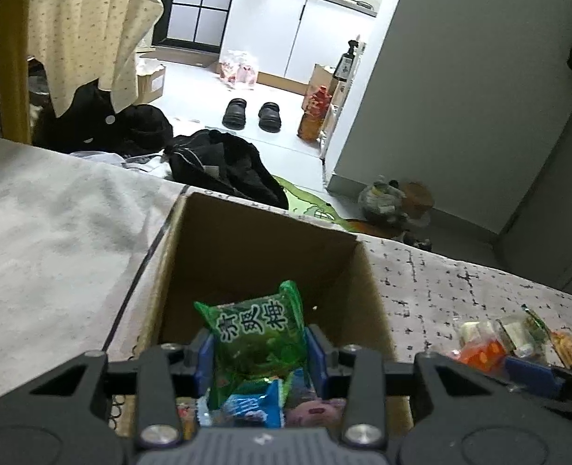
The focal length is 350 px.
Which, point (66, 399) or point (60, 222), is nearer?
point (66, 399)

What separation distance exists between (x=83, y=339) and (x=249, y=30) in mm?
2384

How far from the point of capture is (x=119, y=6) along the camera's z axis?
0.657 meters

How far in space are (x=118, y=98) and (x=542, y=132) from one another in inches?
63.29

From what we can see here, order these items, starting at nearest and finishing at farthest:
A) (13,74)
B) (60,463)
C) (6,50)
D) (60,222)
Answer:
(60,463)
(60,222)
(6,50)
(13,74)

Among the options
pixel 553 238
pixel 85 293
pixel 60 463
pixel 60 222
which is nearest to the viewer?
pixel 60 463

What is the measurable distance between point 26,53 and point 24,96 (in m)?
0.103

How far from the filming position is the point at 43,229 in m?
0.314

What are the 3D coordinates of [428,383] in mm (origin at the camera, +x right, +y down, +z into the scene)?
(37, 38, 78)

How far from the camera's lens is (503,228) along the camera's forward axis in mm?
1491

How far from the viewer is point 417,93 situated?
1180 mm

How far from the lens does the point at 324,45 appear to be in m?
2.156

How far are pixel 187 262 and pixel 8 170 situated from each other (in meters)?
0.318

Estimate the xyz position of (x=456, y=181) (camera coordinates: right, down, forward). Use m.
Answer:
(0.746, -0.226, 1.386)

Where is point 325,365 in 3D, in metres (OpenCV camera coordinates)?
(0.013, 0.040, 0.101)

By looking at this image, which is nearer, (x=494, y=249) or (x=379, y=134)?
(x=379, y=134)

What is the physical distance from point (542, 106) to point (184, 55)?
2480 mm

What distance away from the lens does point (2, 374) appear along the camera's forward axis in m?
0.193

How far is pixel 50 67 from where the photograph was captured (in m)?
0.779

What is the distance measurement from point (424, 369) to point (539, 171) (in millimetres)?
1692

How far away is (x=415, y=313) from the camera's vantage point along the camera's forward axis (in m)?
0.381

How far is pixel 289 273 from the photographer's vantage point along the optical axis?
309mm
